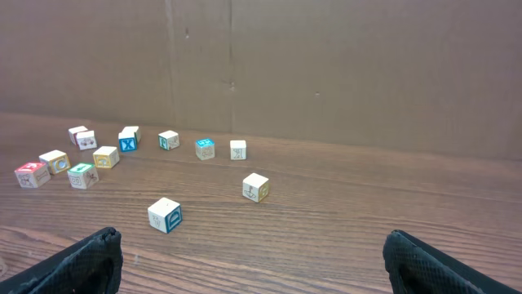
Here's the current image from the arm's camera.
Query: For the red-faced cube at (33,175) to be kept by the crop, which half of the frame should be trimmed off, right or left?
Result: right
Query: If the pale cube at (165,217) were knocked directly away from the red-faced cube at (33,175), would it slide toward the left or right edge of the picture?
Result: right
